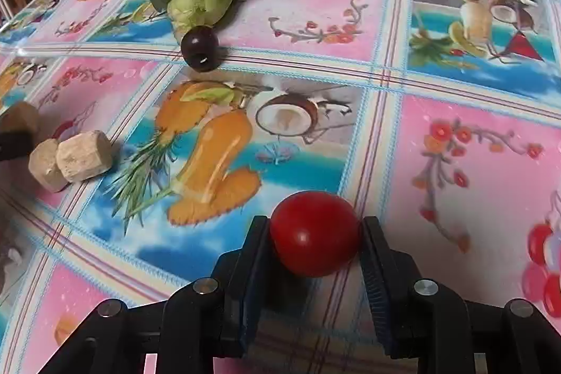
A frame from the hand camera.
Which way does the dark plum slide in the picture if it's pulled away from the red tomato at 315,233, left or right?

left

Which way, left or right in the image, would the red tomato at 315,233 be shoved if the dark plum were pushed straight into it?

right

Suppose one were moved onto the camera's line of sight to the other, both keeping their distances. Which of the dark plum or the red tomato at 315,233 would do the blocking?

the red tomato

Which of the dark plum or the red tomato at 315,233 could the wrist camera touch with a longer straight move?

the dark plum

